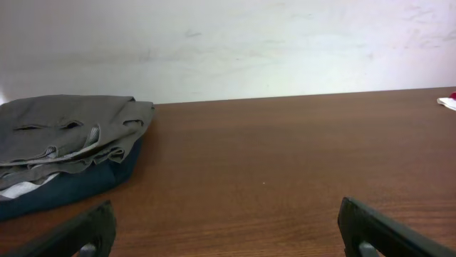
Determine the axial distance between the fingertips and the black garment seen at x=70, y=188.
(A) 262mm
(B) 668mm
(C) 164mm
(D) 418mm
C
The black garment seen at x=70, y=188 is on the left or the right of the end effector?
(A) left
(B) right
A
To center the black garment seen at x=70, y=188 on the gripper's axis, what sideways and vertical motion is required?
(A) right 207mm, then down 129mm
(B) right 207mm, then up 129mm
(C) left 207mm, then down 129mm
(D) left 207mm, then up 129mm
C
